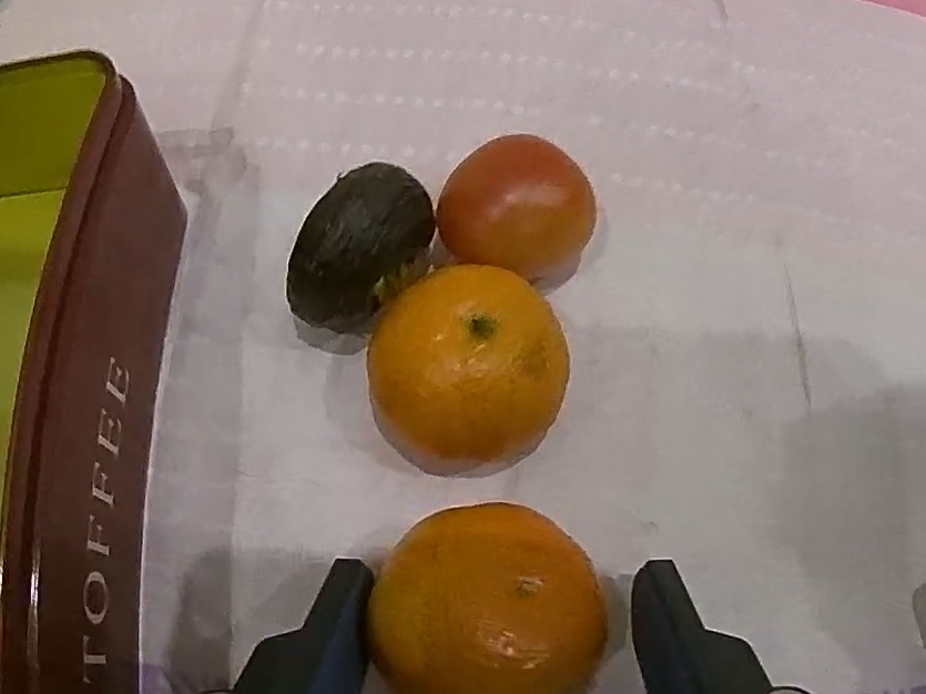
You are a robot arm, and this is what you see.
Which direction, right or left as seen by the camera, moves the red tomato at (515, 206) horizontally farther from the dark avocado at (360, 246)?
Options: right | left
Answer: right
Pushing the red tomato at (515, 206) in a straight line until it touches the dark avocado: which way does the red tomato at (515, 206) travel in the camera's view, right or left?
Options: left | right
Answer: left
